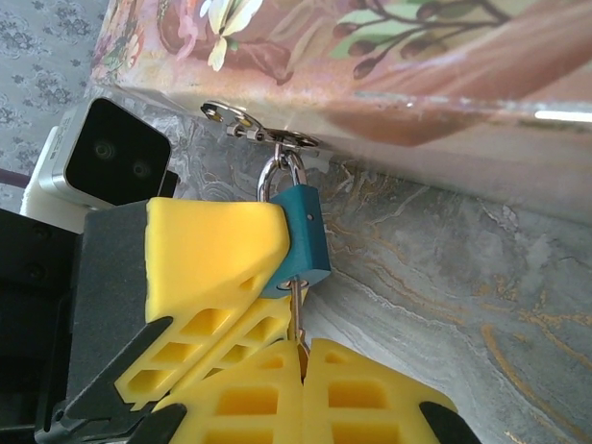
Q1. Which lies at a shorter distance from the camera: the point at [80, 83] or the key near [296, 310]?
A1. The key near [296, 310]

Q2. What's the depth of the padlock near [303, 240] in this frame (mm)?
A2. 98 millimetres

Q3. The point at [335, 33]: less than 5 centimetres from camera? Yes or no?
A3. No

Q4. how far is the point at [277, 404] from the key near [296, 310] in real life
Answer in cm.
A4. 3.9 centimetres

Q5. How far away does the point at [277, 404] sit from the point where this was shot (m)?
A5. 0.066 metres

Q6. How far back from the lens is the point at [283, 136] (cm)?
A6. 11.0 centimetres

